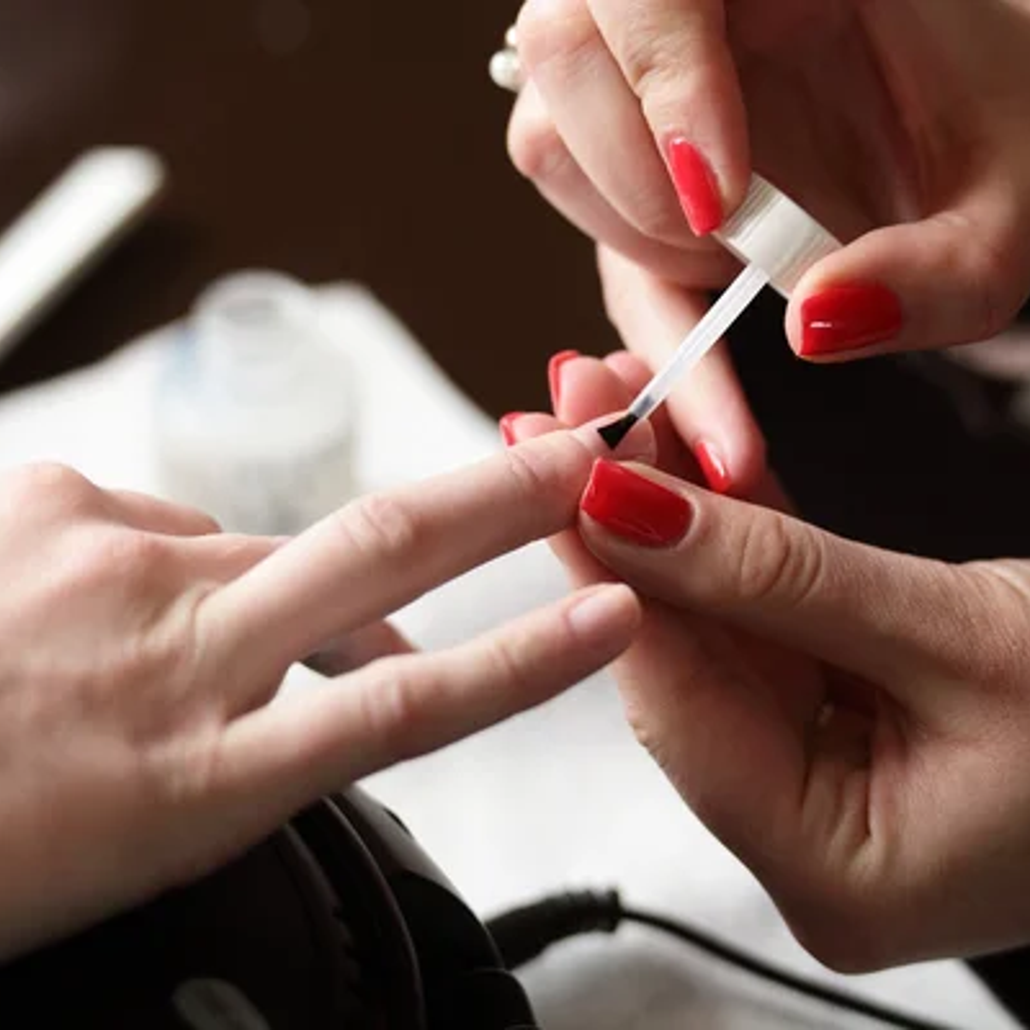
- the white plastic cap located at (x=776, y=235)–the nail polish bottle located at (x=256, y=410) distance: 163 millimetres
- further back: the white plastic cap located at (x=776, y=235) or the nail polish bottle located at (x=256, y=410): The nail polish bottle
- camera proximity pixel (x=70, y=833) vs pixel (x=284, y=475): Pixel (x=70, y=833)
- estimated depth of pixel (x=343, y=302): 590 millimetres
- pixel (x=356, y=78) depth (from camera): 658 millimetres
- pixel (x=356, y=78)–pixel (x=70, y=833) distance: 354 millimetres
